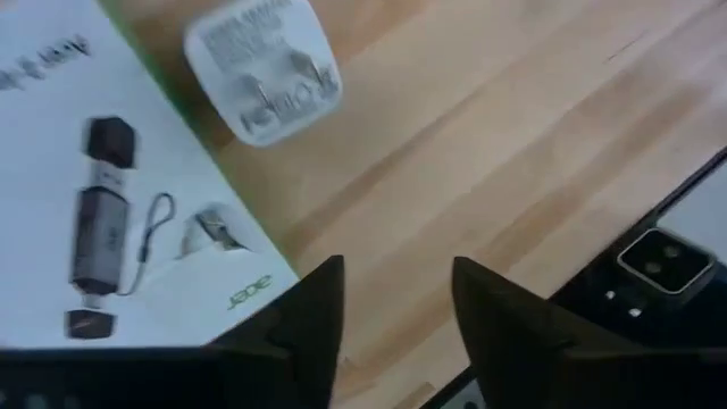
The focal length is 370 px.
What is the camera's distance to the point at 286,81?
0.094 metres

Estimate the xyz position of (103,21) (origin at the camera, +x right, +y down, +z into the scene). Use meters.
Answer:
(-0.065, -0.046, 0.089)

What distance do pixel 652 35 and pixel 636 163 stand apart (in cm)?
8.6

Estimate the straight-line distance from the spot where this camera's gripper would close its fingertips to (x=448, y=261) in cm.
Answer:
10.8

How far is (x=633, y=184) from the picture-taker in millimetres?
263

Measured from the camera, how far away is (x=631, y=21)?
0.625 feet

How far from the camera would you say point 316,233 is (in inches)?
6.38

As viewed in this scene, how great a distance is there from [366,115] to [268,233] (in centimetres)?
6.3

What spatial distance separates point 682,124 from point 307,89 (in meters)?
0.288

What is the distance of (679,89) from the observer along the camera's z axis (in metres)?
0.237

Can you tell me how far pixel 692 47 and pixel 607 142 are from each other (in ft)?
0.248

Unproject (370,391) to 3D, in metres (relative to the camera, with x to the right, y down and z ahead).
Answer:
(0.003, 0.117, 0.233)

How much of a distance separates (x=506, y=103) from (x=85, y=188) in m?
0.171

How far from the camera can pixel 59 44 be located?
88mm

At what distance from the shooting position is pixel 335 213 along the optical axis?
0.162 meters

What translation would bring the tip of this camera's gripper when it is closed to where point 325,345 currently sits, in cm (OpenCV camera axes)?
(-1.9, 1.0, -3.3)

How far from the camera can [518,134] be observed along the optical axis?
191 millimetres

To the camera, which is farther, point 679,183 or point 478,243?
point 679,183

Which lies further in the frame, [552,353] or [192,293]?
[192,293]

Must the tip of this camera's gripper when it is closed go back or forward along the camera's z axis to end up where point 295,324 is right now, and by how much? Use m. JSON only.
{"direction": "back", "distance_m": 0.044}

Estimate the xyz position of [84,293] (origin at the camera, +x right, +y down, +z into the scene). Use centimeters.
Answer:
(-8.8, 2.7, 11.4)

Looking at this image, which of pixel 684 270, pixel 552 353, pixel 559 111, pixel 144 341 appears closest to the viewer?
pixel 552 353

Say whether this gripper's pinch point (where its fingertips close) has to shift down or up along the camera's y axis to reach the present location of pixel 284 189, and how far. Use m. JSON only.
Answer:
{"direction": "up", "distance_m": 0.026}

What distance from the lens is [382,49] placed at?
139mm

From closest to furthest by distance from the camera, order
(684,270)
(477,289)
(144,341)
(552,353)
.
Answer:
(552,353), (477,289), (144,341), (684,270)

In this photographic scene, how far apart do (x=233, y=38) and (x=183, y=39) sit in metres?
0.034
